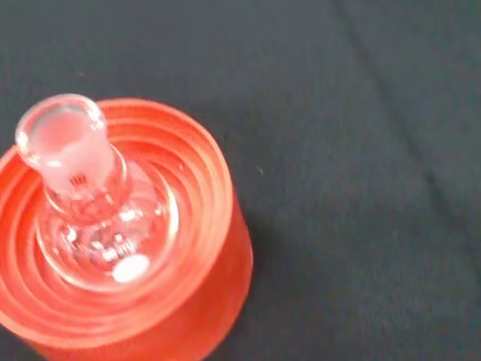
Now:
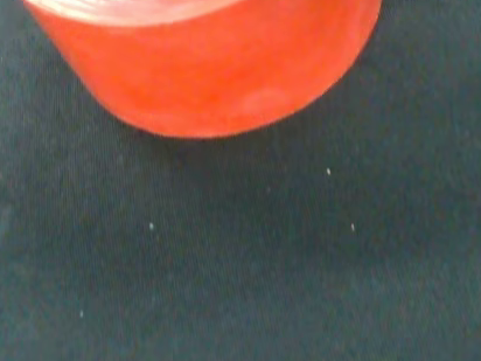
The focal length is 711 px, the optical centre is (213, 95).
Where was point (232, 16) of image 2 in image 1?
[139, 338]
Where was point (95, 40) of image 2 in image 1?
[45, 347]
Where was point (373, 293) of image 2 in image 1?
out of view
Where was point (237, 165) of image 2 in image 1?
out of view
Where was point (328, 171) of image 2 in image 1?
out of view
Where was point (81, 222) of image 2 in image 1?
out of view
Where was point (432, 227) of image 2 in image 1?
out of view
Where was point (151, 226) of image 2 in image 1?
out of view
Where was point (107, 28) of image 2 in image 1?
[54, 346]
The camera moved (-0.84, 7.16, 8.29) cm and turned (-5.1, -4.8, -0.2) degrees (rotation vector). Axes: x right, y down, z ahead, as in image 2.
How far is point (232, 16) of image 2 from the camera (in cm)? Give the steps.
In image 1: (139, 338)
Lens distortion: small
With the camera's turn undone = (139, 338) rotated by (5.1, 4.8, 0.2) degrees = (199, 268)
Parallax in y = 268 − 16 = 252 px
Pixels from centre = 268 − 95 = 173 px
Depth = (focal length × move down − pixels from centre × move ahead) ÷ parallax = (711 × 7.16 − 173 × 8.29) ÷ 252 = (5090.76 − 1434.17) ÷ 252 = 3656.59 ÷ 252 = 14.5 cm
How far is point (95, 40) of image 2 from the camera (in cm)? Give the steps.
In image 1: (45, 347)
Lens distortion: small
With the camera's turn undone = (45, 347) rotated by (5.1, 4.8, 0.2) degrees = (110, 274)
Parallax in y = 274 − 40 = 234 px
Pixels from centre = 274 − 95 = 179 px
Depth = (focal length × move down − pixels from centre × move ahead) ÷ parallax = (711 × 7.16 − 179 × 8.29) ÷ 234 = (5090.76 − 1483.91) ÷ 234 = 3606.85 ÷ 234 = 15.4 cm
